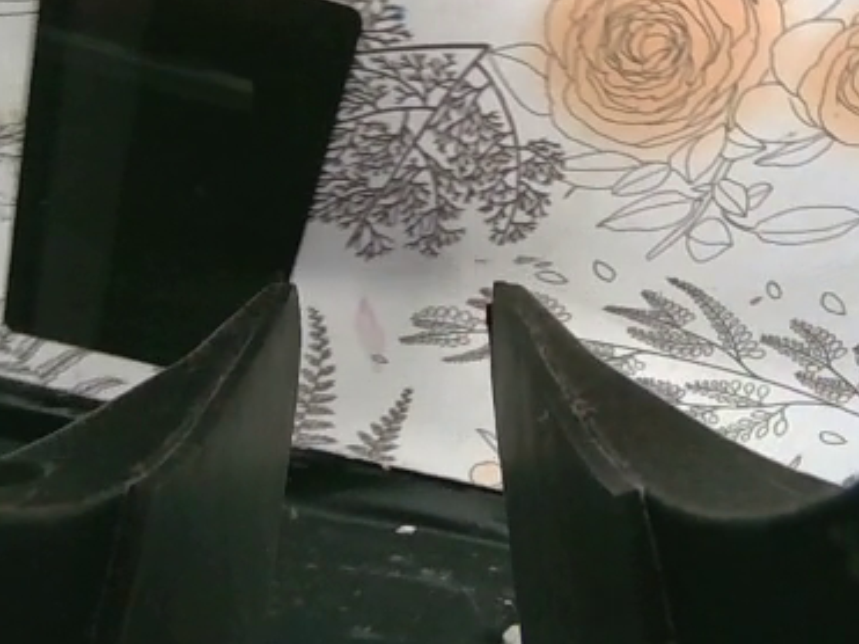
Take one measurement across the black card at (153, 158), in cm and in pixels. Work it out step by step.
Physical size ≈ 5.3 cm
Edge pixels: (27, 124), (310, 202)
Size in the image = √((310 - 27)² + (202 - 124)²) = 294 px
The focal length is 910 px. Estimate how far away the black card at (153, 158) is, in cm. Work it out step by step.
Distance from the camera = focal length × physical size / size in the image = 910 × 5.3 / 294 = 16.4 cm
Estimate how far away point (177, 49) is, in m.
0.156
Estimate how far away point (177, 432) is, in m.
0.086
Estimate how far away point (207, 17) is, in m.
0.153
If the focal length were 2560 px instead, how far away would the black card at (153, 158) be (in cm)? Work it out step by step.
Distance from the camera = focal length × physical size / size in the image = 2560 × 5.3 / 294 = 46.1 cm
